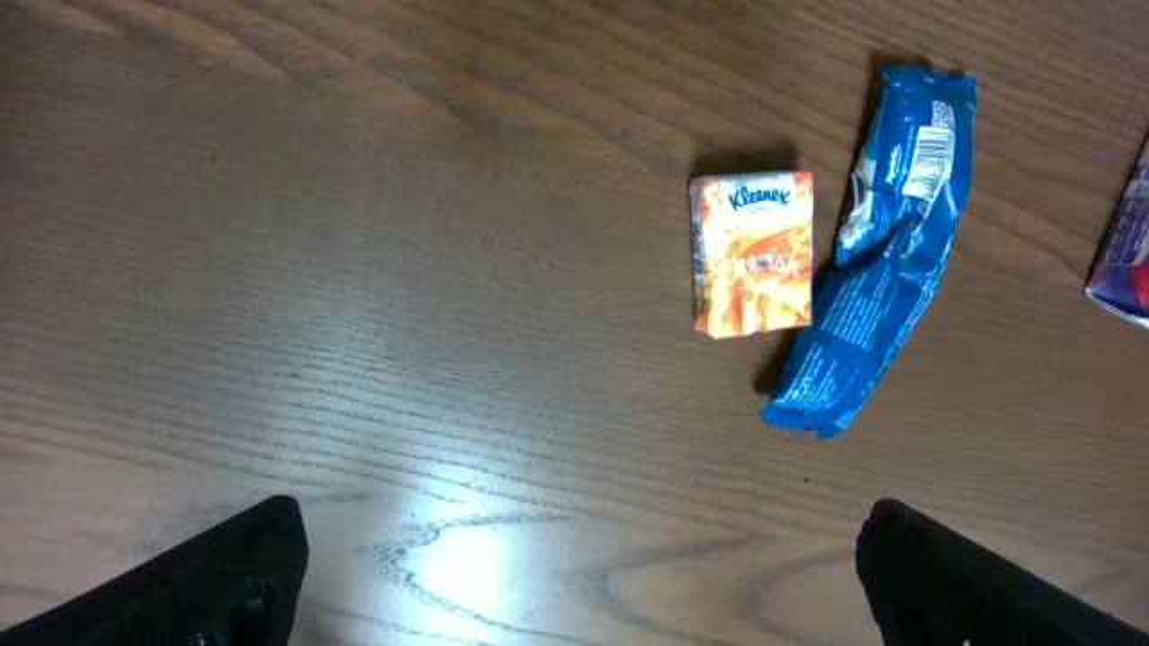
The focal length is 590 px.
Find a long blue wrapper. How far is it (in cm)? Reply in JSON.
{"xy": [916, 164], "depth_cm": 26.7}
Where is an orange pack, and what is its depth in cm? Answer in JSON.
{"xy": [751, 209], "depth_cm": 25.9}
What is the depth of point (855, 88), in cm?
29.0
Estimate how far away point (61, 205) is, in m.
0.236
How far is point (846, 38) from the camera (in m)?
0.283
